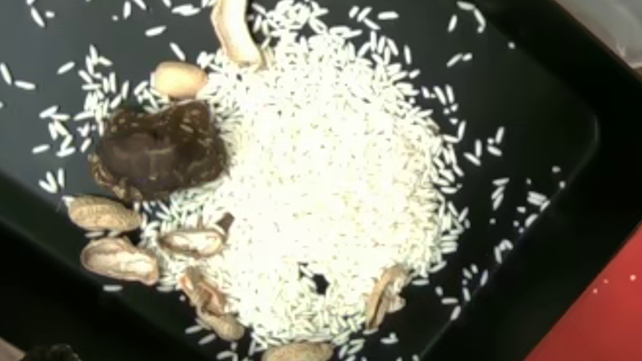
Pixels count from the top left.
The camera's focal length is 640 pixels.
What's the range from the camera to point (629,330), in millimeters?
approx. 248 millimeters
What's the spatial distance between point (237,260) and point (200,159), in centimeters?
approx. 4.6 centimeters
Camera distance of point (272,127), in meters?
approx. 0.228 meters
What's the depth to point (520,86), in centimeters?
approx. 22.4 centimeters
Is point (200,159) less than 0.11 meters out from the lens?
no
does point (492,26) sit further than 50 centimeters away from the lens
no
